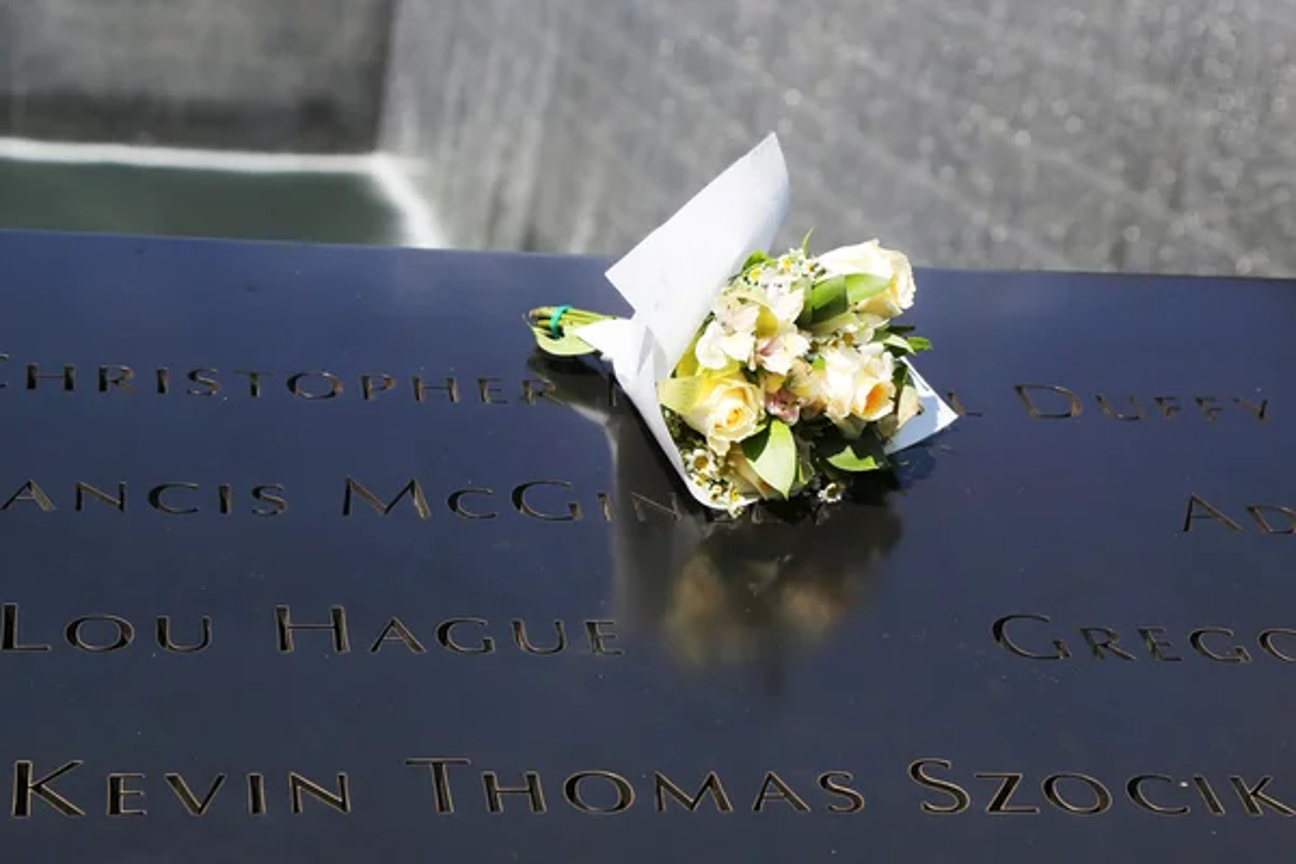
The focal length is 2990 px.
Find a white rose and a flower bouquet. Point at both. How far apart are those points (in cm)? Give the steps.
White rose: at (878, 268), depth ≈ 179.9 cm
Flower bouquet: at (761, 348), depth ≈ 174.3 cm
Difference across the image ≈ 8.8 cm
Depth difference = 179.9 − 174.3 = 5.6 cm
Total distance = √(difference across the image² + depth difference²) = √(8.8² + 5.6²) = 10.4 cm
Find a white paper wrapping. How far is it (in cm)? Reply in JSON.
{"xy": [694, 286], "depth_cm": 176.8}
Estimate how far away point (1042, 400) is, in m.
1.995
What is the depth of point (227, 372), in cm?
189.1
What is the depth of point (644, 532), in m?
1.758
